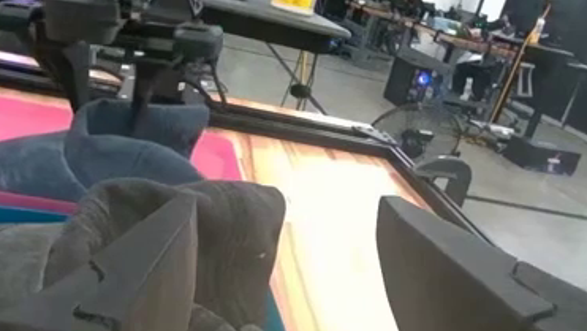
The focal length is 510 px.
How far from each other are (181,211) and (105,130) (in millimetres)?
348

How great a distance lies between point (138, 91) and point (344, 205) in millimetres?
307

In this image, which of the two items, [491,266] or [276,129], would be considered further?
[276,129]

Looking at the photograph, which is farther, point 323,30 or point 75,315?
point 323,30

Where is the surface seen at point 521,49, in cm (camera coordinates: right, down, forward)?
(172.7, -88.9, 401.3)

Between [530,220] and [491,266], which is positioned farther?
[530,220]

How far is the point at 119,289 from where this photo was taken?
0.210 feet

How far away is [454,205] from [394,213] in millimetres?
631

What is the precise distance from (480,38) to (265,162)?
152.81 inches

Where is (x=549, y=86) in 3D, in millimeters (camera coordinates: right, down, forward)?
(1980, -624, 4127)

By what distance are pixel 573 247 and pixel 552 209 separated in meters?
0.494

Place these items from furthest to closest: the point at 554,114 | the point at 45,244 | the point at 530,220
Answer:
1. the point at 554,114
2. the point at 530,220
3. the point at 45,244

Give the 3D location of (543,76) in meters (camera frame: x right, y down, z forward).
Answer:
(1.928, -0.697, 4.111)

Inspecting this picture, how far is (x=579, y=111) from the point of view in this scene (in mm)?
4483

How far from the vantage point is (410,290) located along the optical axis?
9.3 centimetres

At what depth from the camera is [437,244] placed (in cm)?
8.4

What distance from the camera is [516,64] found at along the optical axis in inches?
158.92

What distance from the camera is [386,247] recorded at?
0.103m

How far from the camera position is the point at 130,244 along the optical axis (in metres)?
0.078

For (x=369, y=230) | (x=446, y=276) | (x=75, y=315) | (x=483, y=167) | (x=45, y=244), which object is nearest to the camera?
(x=75, y=315)

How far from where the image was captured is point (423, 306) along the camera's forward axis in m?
0.088

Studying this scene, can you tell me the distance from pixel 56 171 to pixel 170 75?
0.143 metres

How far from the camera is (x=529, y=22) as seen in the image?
4290mm
